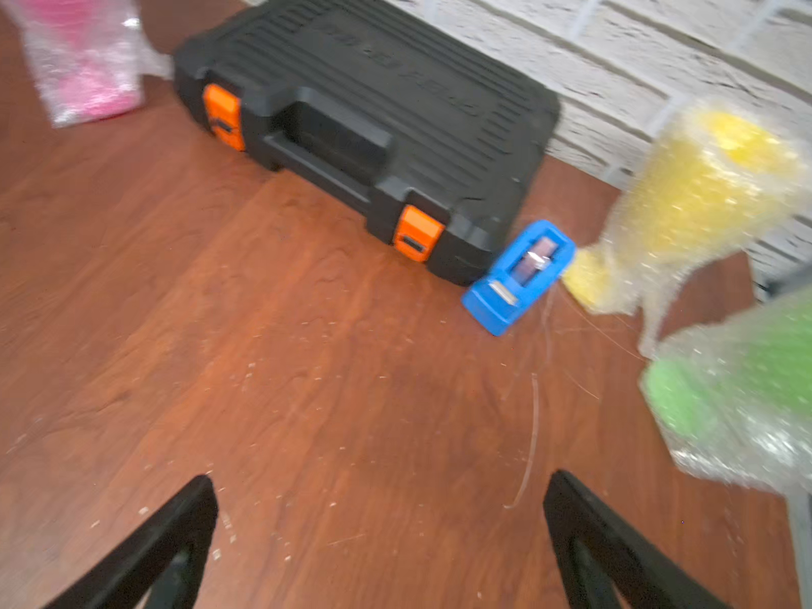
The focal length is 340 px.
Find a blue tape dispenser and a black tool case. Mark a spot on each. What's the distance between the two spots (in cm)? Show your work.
Blue tape dispenser: at (537, 257), depth ≈ 32.1 cm
Black tool case: at (415, 128), depth ≈ 33.3 cm
Difference in the image plane ≈ 16.4 cm
Depth difference = 33.3 - 32.1 = 1.2 cm
Total distance = √(difference in the image plane² + depth difference²) = √(16.4² + 1.2²) = 16.4 cm
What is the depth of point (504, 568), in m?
0.249
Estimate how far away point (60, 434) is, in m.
0.238
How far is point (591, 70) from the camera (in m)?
0.417
